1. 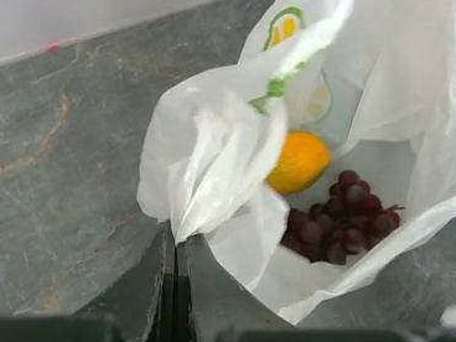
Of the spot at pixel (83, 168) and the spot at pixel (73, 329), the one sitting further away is the spot at pixel (83, 168).
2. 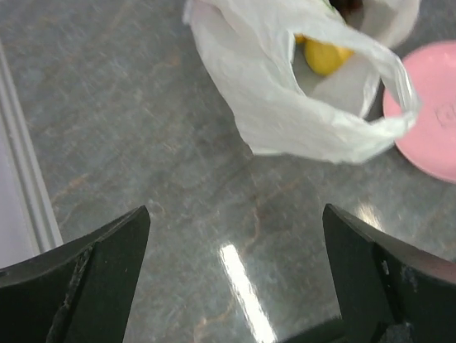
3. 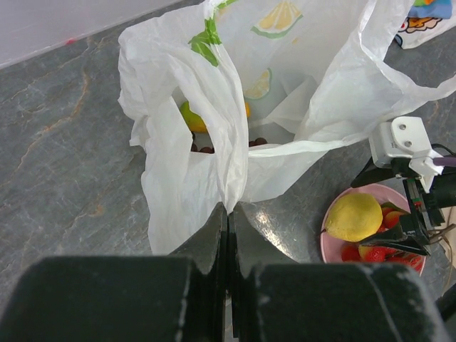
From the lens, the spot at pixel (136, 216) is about 43.0 centimeters away.
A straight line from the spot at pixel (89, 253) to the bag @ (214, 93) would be 36.3 centimeters long.
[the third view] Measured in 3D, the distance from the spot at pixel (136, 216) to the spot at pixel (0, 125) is 24.2 centimeters.
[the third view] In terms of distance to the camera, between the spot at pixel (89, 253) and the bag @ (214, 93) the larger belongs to the spot at pixel (89, 253).
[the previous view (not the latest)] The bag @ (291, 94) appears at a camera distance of 24.8 centimeters.
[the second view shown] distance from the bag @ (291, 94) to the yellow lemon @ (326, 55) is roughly 23.1 centimeters
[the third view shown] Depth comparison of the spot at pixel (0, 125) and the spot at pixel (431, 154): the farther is the spot at pixel (0, 125).
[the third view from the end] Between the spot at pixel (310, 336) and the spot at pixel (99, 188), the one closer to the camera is the spot at pixel (310, 336).
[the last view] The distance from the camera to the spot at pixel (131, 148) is 44.4 centimeters.
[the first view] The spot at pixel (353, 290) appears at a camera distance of 50.6 centimeters.
